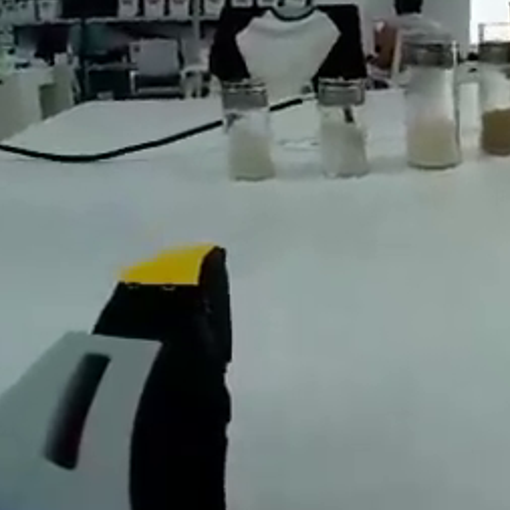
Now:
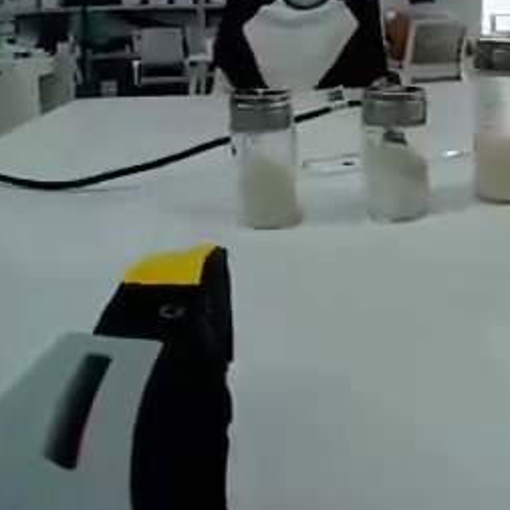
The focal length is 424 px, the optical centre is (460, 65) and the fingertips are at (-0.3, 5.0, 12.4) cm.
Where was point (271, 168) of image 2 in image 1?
[251, 135]
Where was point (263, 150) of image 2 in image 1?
[247, 125]
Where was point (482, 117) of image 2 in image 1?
[412, 102]
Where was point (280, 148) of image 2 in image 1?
[260, 122]
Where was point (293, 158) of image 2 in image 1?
[269, 134]
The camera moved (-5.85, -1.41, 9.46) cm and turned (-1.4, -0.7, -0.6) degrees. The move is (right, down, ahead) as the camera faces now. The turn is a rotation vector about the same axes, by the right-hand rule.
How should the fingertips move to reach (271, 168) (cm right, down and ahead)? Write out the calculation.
In image 1: (251, 135)
Lens distortion: significant, but it mostly cancels in the depth
Corrected for the turn = (251, 135) rotated by (1.4, 0.7, 0.6) degrees = (257, 122)
Parallax in y = 122 - 168 = -46 px
Pixels from centre = 122 - 65 = 57 px
Depth = (focal length * move down - pixels from centre * move ahead) / parallax = (424 * (-1.41) - 57 * 9.46) / (-46) = (-597.84 - 539.22) / (-46) = -1137.06 / (-46) = 24.7 cm
Right of the camera ~ -12.2 cm
Down from the camera ~ 6.6 cm
Offset = (right, down, depth) - fingertips = (-12.2, 6.6, 24.7) - (-0.3, 5.0, 12.4) = (-11.9, 1.6, 12.3) cm
Between the fingers? no
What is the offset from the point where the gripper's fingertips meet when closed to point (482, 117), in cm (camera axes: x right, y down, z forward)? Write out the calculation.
In image 1: (412, 102)
Lens distortion: small
Corrected for the turn = (412, 102) rotated by (1.4, 0.7, 0.6) degrees = (417, 91)
Parallax in x = 417 - 482 = -65 px
Pixels from centre = 417 - 460 = -43 px
Depth = (focal length * move right - pixels from centre * move ahead) / parallax = (424 * (-5.85) - (-43) * 9.46) / (-65) = (-2480.4 - (-406.78)) / (-65) = -2073.62 / (-65) = 31.9 cm
Right of the camera = (x - centre x) * depth / focal length = (482 - 460) * 31.9 / 424 = 1.7 cm
Down from the camera = (y - centre y) * depth / focal length = (117 - 65) * 31.9 / 424 = 3.9 cm
Offset = (right, down, depth) - fingertips = (1.7, 3.9, 31.9) - (-0.3, 5.0, 12.4) = (2.0, -1.1, 19.5) cm
Between the fingers? no
